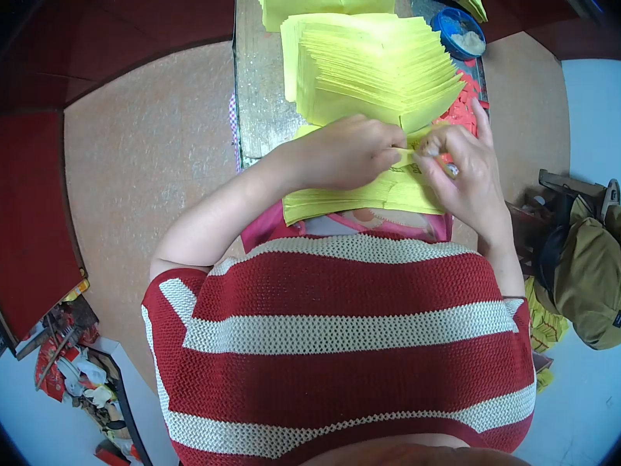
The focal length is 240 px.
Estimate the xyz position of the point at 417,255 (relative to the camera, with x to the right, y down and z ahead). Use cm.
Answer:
(10.0, 2.0, 20.5)

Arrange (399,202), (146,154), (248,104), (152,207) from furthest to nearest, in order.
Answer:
1. (152,207)
2. (146,154)
3. (248,104)
4. (399,202)

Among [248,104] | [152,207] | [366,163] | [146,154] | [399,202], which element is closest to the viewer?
[366,163]

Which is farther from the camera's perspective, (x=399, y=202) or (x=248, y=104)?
(x=248, y=104)

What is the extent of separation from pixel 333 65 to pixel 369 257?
196mm

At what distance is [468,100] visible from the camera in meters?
0.333

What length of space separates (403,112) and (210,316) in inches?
10.90

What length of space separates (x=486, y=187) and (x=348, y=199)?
0.480 ft

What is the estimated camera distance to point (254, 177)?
0.200 meters

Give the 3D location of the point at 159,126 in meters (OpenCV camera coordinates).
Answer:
(-0.607, -0.427, 0.744)

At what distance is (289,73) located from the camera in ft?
0.972

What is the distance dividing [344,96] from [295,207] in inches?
5.11

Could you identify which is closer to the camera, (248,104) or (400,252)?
(400,252)

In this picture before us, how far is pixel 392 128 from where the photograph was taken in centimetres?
19.8

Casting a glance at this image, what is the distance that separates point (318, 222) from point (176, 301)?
6.98 inches

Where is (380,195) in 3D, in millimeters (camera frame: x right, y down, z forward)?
(77, -42, 254)

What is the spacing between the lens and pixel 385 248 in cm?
21.3

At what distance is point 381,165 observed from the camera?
0.706 ft

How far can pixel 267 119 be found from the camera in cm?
32.6

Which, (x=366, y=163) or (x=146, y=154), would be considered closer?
(x=366, y=163)

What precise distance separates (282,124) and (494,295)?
34.8 centimetres

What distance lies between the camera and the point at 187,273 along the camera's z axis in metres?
0.237

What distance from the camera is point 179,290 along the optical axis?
21.8 cm
